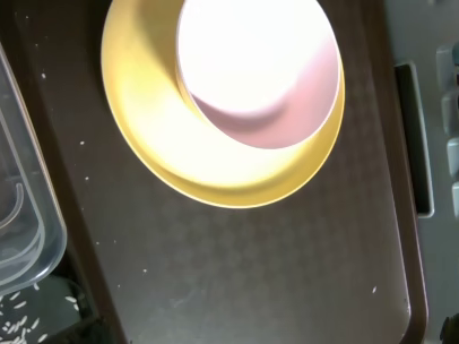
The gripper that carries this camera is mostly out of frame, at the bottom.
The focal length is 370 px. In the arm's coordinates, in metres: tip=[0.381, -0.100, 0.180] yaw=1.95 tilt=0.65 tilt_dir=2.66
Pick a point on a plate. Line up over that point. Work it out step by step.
Plate: at (232, 174)
Where the gripper would land: (141, 240)
Offset right in the picture ≈ 0.067 m
Offset up in the picture ≈ 0.047 m
Picture right, in the arm's axes = (cos(yaw), sin(yaw)) = (cos(1.95), sin(1.95)) = (-0.370, 0.929)
Picture up, in the arm's axes = (-sin(yaw), cos(yaw)) = (-0.929, -0.370)
Move = offset right · picture right + offset up · picture up = 0.067 · (-0.370, 0.929) + 0.047 · (-0.929, -0.370) = (-0.068, 0.045) m
Goal = tip + move = (0.381, -0.100) + (-0.068, 0.045) = (0.313, -0.055) m
Distance to move = √((-0.068)² + 0.045²) = 0.082 m
Lined up already (within 0.02 m)? 0.082 ≥ 0.02, so no
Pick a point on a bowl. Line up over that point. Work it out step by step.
Bowl: at (257, 51)
Where the gripper would land: (141, 240)
Offset right in the picture ≈ 0.084 m
Offset up in the picture ≈ 0.142 m
Picture right, in the arm's axes = (cos(yaw), sin(yaw)) = (cos(1.95), sin(1.95)) = (-0.370, 0.929)
Picture up, in the arm's axes = (-sin(yaw), cos(yaw)) = (-0.929, -0.370)
Move = offset right · picture right + offset up · picture up = 0.084 · (-0.370, 0.929) + 0.142 · (-0.929, -0.370) = (-0.163, 0.025) m
Goal = tip + move = (0.381, -0.100) + (-0.163, 0.025) = (0.218, -0.075) m
Distance to move = √((-0.163)² + 0.025²) = 0.165 m
Lined up already (within 0.02 m)? 0.165 ≥ 0.02, so no
